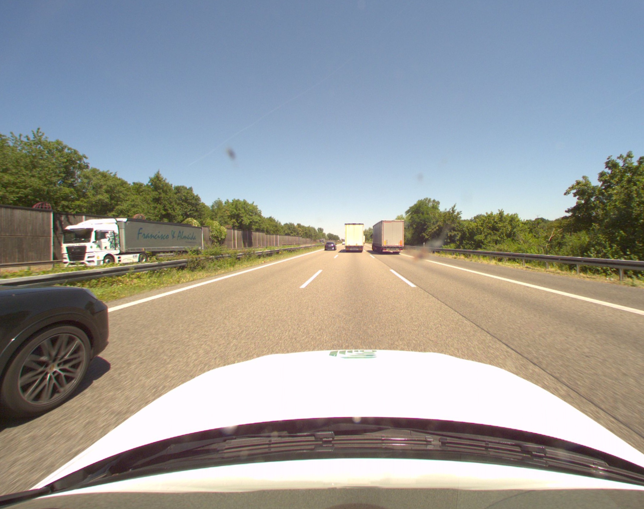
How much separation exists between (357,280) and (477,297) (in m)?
4.81

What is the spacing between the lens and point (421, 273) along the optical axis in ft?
42.8

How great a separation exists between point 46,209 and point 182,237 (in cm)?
1160

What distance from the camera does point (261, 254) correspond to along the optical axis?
26.5 m

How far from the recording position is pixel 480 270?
45.2ft

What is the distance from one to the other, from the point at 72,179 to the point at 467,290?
4343 cm

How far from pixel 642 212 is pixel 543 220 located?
40.7 feet

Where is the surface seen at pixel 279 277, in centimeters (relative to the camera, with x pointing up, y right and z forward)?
(-96, -182, 1321)

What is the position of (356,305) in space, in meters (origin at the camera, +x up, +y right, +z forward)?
(-1.19, 0.84, 6.97)

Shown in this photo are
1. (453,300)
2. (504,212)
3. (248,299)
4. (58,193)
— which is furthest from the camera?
(58,193)

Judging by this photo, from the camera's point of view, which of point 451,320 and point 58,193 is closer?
point 451,320

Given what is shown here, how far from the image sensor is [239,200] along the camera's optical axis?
258ft

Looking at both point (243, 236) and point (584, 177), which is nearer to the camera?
point (584, 177)

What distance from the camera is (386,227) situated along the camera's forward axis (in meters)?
32.1

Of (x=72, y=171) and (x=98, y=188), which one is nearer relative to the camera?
(x=72, y=171)

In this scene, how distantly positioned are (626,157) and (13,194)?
47293mm

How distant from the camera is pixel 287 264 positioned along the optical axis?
66.5 ft

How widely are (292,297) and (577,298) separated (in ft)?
23.9

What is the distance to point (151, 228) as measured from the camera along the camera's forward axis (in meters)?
30.8

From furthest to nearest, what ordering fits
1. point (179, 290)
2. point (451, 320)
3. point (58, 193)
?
point (58, 193)
point (179, 290)
point (451, 320)

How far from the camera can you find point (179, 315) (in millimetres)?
6676

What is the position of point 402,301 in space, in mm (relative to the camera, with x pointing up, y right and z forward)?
(-1170, 2062, 7273)

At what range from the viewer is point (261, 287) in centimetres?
1010
